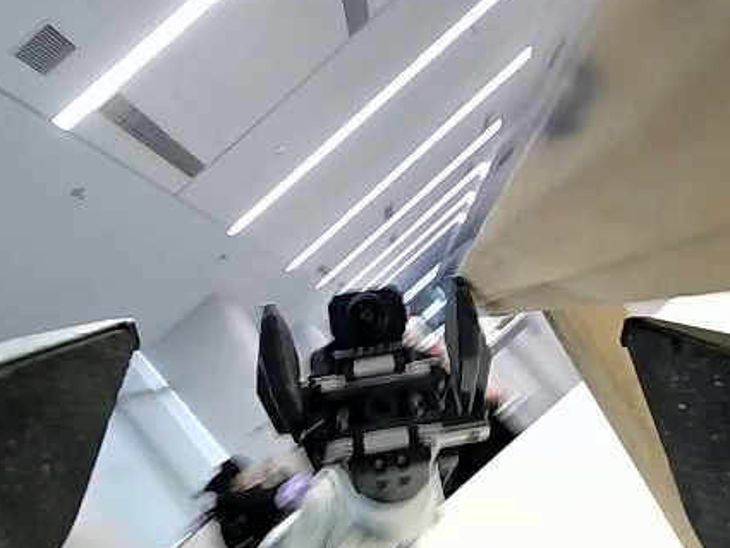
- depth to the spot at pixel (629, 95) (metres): 0.074
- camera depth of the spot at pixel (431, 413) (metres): 0.231
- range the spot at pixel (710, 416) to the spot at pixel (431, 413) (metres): 0.166
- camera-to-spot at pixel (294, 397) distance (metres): 0.208
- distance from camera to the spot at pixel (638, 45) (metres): 0.069
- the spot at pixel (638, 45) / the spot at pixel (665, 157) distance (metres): 0.016
